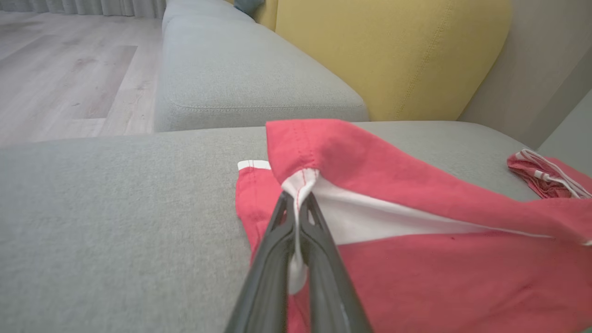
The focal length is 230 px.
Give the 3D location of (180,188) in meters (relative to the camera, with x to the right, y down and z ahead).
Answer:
(-0.121, 0.013, 0.236)

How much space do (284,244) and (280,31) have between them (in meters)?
1.486

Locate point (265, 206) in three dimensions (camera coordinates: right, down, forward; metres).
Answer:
(-0.029, 0.029, 0.212)

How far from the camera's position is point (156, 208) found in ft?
0.696

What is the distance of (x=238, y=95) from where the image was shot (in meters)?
0.514

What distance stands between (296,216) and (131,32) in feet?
9.495

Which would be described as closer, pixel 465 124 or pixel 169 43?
pixel 465 124

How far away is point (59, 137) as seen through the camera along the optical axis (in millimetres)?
812

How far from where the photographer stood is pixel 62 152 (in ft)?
0.859

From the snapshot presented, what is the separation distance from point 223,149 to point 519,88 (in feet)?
2.688

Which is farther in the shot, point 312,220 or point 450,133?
point 450,133

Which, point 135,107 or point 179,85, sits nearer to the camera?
point 179,85

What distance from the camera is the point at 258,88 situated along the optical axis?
547 mm

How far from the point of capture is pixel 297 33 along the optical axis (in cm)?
110.0

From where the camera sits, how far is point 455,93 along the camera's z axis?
643 mm

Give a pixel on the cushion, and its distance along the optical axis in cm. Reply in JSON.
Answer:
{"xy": [395, 55], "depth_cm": 60.9}

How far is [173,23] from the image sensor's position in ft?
3.331

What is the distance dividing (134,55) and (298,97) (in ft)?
5.652
